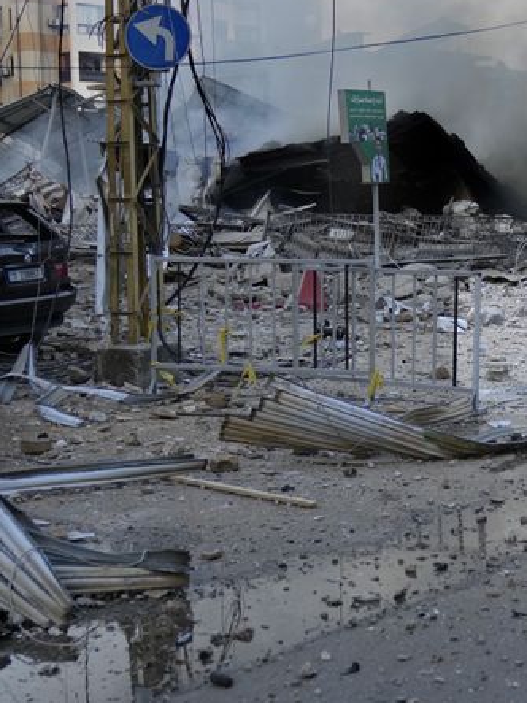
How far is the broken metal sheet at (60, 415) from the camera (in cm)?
875.8
